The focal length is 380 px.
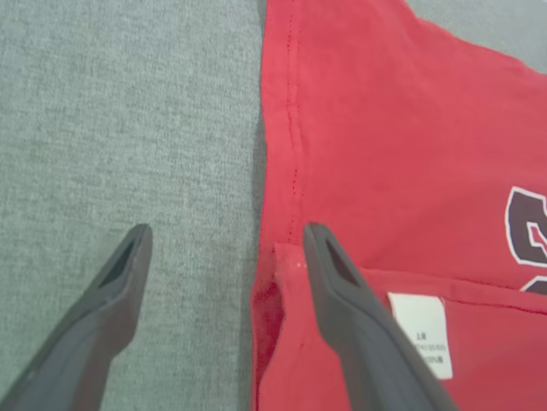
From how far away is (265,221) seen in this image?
0.148 metres

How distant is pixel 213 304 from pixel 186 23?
12.3 cm

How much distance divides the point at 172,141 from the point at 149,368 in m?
0.084

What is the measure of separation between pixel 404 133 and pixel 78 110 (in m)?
0.155

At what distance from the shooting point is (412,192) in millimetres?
194

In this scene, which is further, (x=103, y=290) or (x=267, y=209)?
(x=267, y=209)

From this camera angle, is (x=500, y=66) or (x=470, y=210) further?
(x=500, y=66)

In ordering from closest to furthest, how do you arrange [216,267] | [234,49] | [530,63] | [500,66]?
[216,267], [234,49], [500,66], [530,63]

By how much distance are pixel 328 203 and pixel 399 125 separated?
0.065m

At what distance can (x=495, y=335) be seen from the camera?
183mm

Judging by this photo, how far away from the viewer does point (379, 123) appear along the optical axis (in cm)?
19.9

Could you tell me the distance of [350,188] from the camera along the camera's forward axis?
179 millimetres

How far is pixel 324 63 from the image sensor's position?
0.648ft

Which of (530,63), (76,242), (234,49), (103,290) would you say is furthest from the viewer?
(530,63)

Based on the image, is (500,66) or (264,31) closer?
(264,31)

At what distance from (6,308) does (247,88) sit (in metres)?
0.127

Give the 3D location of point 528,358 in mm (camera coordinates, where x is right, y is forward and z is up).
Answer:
(124, 193, -74)

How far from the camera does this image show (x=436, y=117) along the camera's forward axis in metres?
0.219

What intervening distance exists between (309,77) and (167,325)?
0.437 ft

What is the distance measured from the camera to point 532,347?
0.195 meters

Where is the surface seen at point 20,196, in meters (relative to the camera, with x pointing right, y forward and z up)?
(-0.083, 0.115, 0.003)

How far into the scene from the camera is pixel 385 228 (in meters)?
0.180

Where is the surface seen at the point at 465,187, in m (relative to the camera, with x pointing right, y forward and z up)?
(0.099, 0.210, 0.009)
